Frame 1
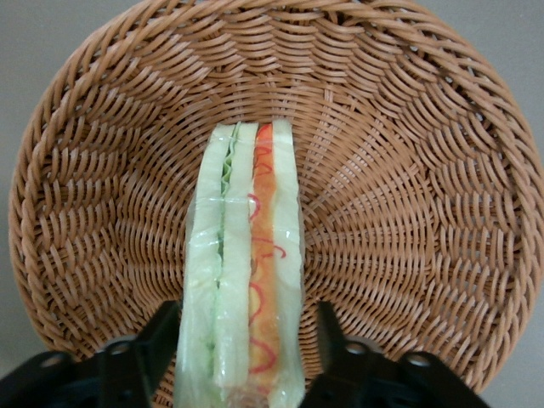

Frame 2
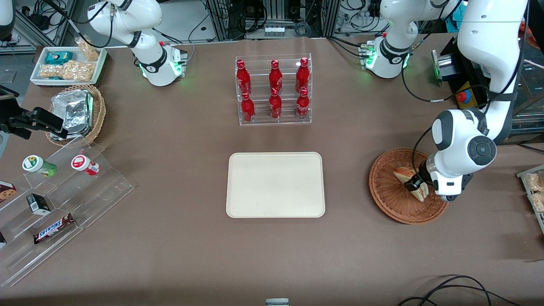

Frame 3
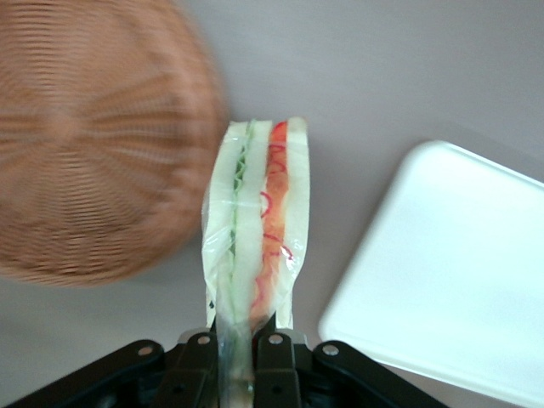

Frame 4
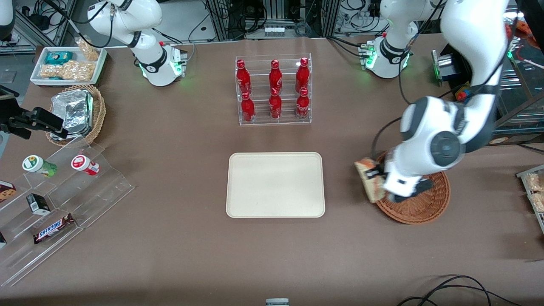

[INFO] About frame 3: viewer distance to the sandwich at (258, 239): 142 mm
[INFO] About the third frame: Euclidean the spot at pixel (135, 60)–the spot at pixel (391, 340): 408 mm
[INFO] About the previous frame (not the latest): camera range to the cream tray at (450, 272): 371 mm
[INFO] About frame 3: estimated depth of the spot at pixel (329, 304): 384 mm
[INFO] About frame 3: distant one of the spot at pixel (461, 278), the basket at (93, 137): the spot at pixel (461, 278)
